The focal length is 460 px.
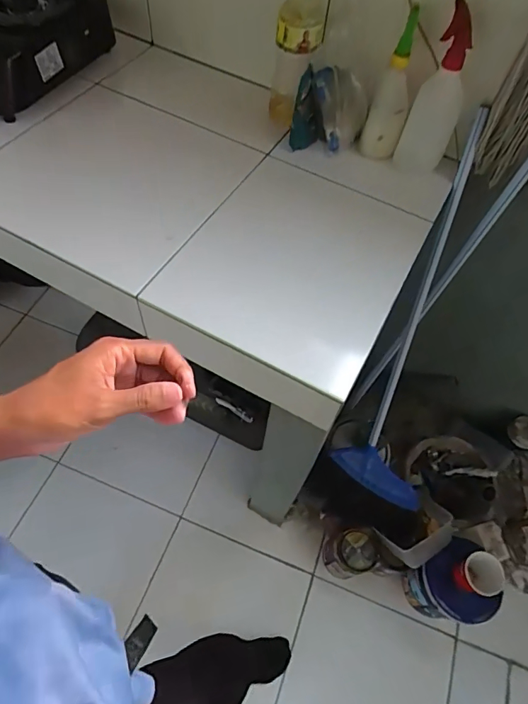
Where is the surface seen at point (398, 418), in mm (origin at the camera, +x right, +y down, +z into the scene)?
(442, 219, 1512)

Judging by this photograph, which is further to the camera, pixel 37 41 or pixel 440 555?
pixel 440 555

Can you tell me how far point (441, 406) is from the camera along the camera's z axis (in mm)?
1472

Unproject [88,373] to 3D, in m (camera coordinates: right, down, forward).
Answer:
(-0.125, 0.015, 0.323)

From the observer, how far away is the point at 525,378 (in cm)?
132.0

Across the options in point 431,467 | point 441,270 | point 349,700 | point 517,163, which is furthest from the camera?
point 431,467

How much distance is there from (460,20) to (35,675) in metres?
0.925

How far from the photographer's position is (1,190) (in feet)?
3.906

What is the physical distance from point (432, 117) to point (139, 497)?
118.9 cm

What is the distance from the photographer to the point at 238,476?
1.351 m

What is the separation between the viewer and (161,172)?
41.27 inches

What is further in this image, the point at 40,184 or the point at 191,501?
the point at 191,501

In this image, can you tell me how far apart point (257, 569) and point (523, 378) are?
91.9cm

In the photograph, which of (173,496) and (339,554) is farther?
(173,496)

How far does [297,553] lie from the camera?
4.137 feet

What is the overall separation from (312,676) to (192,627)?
32.1cm

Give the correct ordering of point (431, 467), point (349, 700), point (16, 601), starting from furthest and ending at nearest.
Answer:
point (431, 467)
point (349, 700)
point (16, 601)

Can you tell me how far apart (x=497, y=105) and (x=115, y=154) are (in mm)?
760

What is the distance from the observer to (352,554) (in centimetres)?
117.0

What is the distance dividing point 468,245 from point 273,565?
0.926 m

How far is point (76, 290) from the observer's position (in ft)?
2.566

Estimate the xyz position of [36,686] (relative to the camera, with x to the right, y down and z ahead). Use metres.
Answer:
(-0.157, 0.230, 0.314)

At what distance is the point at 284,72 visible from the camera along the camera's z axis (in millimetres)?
830
